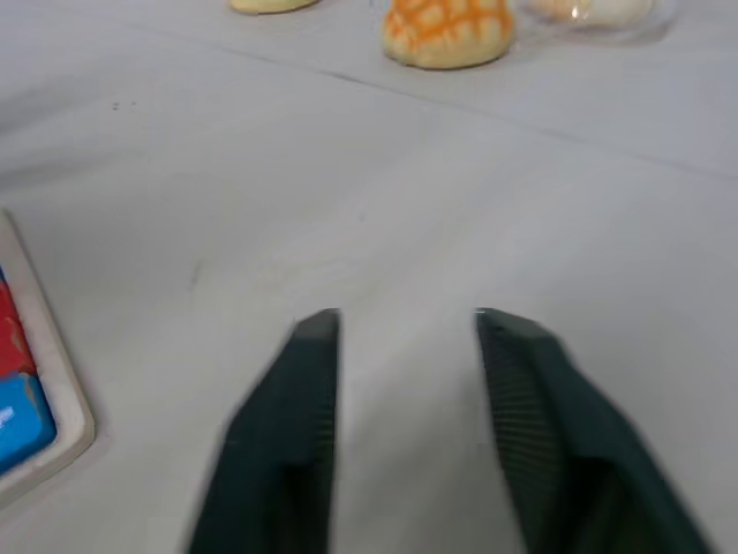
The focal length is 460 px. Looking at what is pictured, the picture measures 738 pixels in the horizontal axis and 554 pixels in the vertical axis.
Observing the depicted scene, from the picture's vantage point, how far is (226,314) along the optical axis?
0.184 m

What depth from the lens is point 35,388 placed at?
0.159 metres

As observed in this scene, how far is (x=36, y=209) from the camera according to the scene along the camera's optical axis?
24.6cm

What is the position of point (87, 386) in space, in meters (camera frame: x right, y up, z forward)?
(-0.102, -0.040, 0.167)

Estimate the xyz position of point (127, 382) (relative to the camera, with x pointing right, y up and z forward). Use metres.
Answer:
(-0.088, -0.039, 0.168)

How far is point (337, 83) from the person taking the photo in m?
0.315

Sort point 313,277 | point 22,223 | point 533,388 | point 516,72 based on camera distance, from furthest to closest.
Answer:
point 516,72
point 22,223
point 313,277
point 533,388

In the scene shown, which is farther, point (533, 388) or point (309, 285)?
point (309, 285)

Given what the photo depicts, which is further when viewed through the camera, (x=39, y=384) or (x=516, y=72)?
(x=516, y=72)

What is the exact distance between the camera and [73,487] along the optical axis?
0.144 meters

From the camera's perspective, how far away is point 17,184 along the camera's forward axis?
0.868ft

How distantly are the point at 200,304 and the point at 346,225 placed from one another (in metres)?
0.074

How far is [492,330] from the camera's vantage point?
8.9 centimetres

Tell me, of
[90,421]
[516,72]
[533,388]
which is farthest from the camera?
[516,72]

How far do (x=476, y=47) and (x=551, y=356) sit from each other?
295 mm

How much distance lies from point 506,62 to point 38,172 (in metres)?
0.311

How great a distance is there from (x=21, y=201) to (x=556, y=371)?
0.293 m

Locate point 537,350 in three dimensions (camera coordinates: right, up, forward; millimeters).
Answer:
(29, -12, 74)

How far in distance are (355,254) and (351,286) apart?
20 mm

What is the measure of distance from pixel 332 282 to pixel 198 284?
59mm

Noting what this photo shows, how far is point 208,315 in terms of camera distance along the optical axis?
0.185 metres

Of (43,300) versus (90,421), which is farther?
(43,300)

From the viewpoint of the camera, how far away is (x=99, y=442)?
15.3cm
